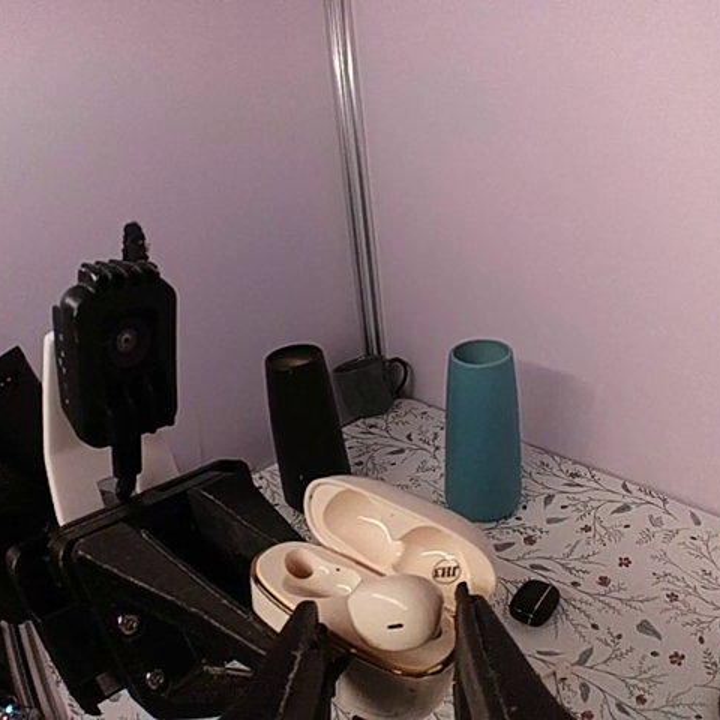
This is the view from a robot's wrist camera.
State the lateral offset of the earbud at (396, 608) with respect to the gripper tips.
1 mm to the right
